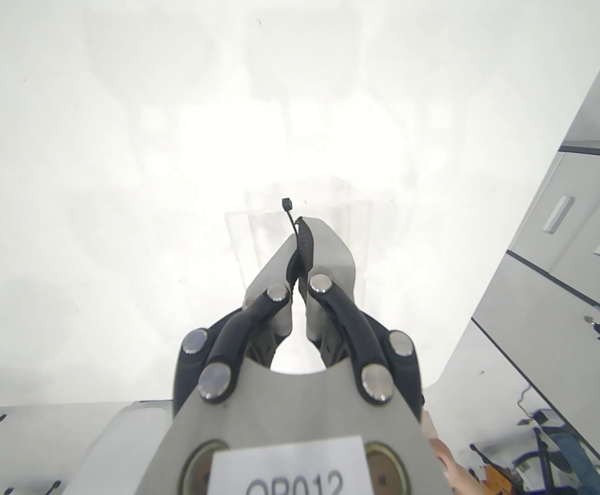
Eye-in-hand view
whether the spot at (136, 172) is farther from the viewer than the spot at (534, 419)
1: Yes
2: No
2
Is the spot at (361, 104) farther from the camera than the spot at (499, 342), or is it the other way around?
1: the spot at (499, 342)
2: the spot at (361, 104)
1
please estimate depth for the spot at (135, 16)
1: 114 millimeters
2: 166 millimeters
1
